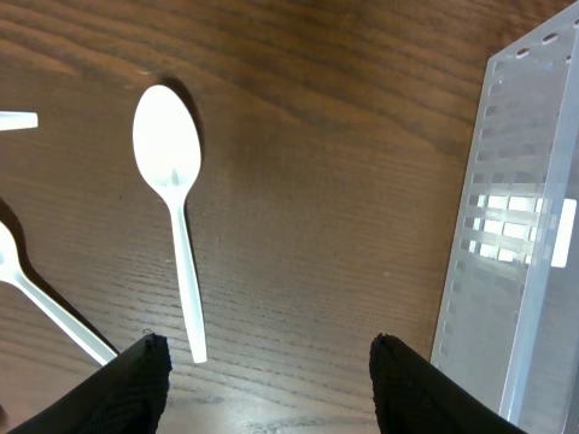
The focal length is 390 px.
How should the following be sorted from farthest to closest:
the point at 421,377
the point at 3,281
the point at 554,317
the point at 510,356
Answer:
1. the point at 554,317
2. the point at 3,281
3. the point at 510,356
4. the point at 421,377

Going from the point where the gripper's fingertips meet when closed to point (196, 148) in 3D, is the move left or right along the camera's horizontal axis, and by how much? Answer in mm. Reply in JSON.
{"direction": "left", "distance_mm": 49}

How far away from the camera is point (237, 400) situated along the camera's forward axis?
9.91 inches

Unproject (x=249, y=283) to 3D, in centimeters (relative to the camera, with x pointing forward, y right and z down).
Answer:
(24.6, -2.6, 4.2)

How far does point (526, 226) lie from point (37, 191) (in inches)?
10.32

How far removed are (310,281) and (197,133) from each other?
116 mm

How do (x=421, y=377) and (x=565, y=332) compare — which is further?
(x=565, y=332)

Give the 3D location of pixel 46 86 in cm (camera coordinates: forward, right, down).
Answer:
(21.9, -14.2, -7.6)

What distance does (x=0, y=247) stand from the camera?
0.712 feet

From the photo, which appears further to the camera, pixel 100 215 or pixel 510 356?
pixel 100 215

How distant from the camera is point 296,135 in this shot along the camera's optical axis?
0.789ft

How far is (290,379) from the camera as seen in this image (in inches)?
10.04

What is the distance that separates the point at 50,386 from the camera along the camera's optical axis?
0.771 feet

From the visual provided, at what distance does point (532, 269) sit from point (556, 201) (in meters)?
0.031

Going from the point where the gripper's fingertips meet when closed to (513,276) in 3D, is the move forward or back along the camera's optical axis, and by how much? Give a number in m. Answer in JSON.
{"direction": "forward", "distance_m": 0.094}

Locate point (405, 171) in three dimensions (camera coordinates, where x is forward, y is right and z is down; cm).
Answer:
(25.2, 7.3, -2.9)

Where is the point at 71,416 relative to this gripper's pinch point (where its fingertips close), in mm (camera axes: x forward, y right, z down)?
(-39, -26, -4)

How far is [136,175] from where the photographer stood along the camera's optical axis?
0.755 feet

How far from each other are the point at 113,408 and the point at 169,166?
0.585 ft

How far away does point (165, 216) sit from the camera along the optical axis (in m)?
0.235

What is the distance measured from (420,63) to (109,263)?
0.748ft

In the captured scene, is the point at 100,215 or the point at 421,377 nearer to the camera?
the point at 421,377

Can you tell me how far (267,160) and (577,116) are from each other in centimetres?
15.2

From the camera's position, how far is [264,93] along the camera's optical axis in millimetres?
236

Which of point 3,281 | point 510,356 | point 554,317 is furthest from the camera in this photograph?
point 554,317

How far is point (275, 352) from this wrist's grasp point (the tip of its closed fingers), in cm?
16.6

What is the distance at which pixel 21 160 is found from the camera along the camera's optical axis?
0.723 feet
